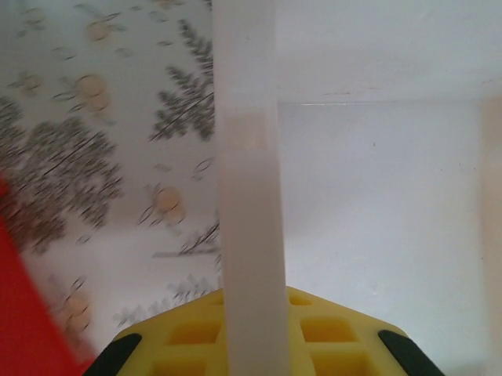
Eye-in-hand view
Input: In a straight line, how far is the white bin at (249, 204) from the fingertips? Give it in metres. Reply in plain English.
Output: The gap from the gripper tips to the white bin at (249, 204) is around 0.050 metres.
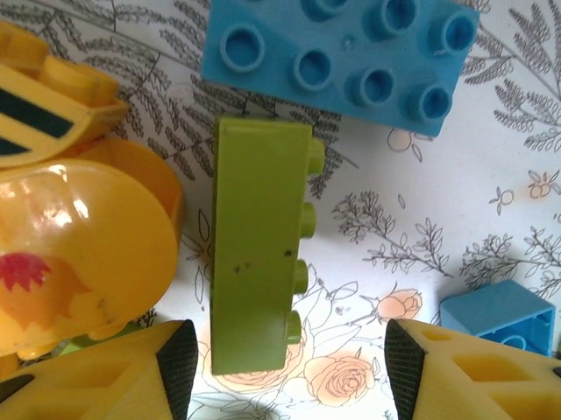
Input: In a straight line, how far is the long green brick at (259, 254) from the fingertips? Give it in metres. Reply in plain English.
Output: The gap from the gripper tips to the long green brick at (259, 254) is around 0.028 metres.
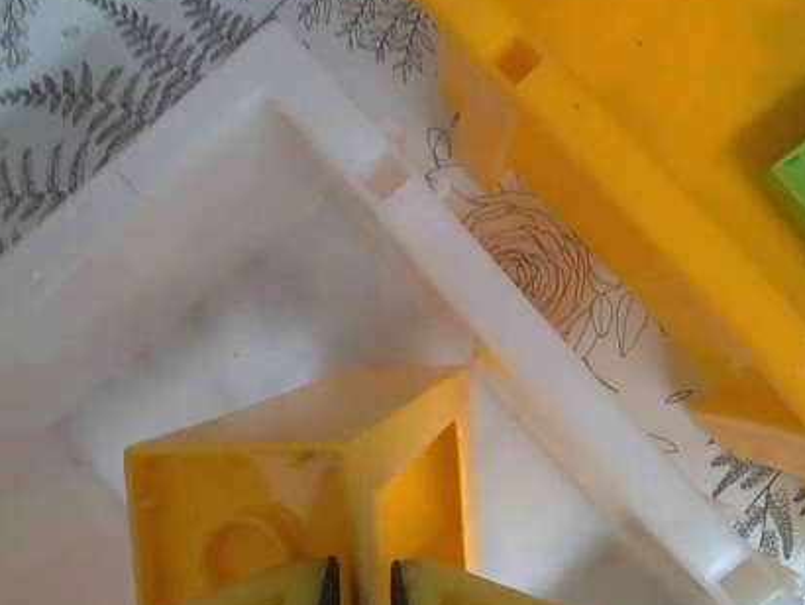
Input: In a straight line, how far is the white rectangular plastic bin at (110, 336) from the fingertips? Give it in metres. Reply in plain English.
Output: The gap from the gripper tips to the white rectangular plastic bin at (110, 336) is around 0.112 metres.
